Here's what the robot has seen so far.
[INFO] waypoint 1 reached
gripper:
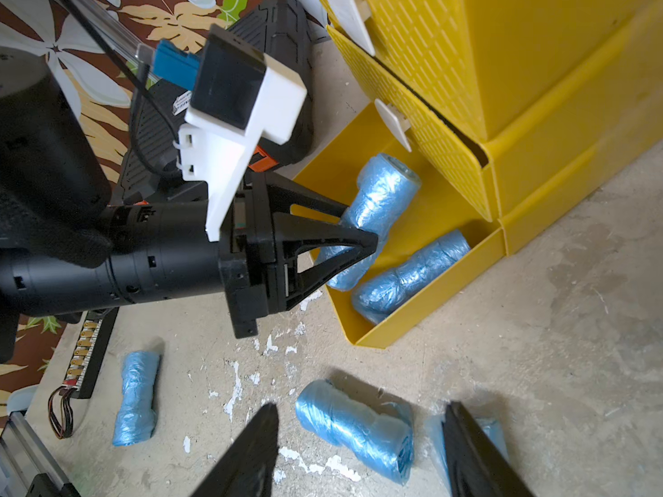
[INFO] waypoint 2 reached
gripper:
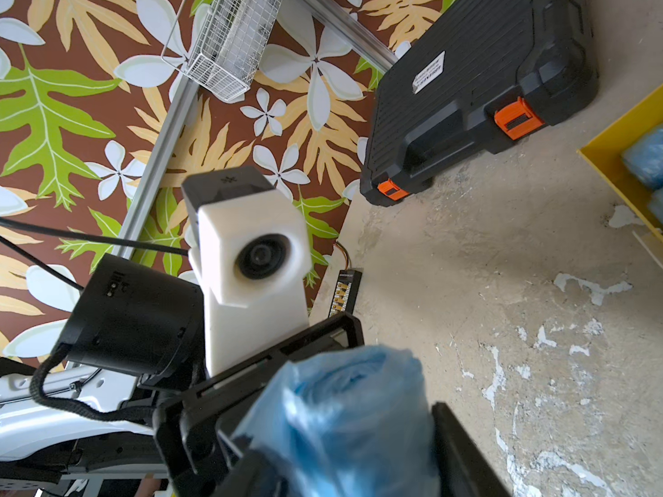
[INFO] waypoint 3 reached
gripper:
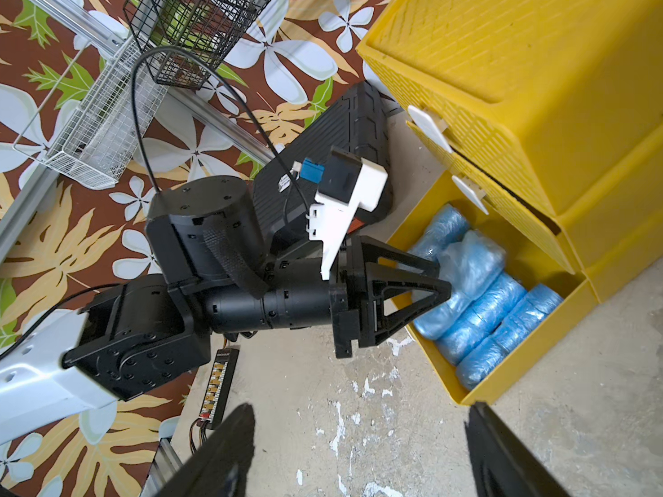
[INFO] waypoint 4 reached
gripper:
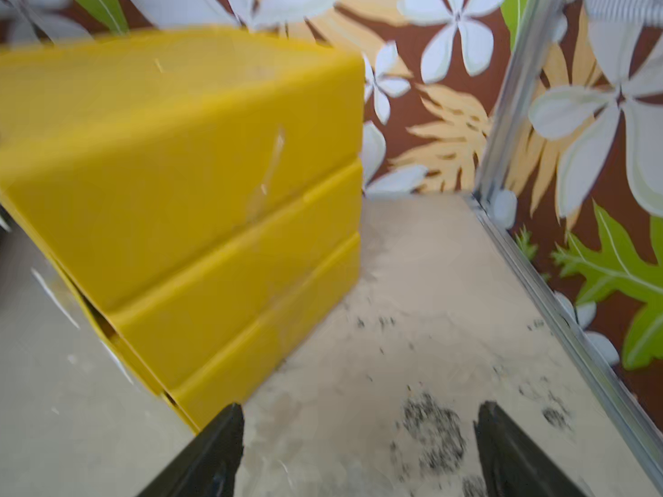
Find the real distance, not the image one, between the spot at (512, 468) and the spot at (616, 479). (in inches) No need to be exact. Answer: 10
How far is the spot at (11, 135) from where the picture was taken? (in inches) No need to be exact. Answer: 5
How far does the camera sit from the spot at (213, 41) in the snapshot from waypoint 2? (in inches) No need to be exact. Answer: 24
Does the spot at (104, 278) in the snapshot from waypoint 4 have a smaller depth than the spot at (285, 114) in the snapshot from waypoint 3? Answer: yep
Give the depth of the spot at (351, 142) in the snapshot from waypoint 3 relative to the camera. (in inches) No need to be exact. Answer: 19
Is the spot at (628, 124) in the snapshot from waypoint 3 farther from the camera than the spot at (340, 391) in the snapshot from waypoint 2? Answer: yep
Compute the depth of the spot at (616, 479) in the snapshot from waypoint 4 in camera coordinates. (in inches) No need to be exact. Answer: 8
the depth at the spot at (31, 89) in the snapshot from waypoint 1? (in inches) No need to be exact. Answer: 5
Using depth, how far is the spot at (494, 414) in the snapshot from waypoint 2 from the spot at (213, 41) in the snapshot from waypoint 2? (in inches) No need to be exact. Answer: 29
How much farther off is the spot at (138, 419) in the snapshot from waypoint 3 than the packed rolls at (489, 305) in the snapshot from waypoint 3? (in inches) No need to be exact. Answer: 18
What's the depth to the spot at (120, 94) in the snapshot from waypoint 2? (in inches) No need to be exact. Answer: 24
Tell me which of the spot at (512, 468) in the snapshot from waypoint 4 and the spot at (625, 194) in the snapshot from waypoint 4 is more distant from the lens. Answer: spot at (625, 194) in the snapshot from waypoint 4
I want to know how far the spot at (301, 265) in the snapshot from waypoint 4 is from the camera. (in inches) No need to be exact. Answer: 10
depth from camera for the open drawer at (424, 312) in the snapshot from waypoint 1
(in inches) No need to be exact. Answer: 10
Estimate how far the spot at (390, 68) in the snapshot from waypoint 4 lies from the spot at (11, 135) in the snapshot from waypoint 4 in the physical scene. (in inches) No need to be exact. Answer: 16
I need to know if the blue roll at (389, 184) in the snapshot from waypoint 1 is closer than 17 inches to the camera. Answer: yep
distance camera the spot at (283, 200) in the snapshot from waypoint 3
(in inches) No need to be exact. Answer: 24
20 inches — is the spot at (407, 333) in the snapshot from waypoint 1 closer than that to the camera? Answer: yep
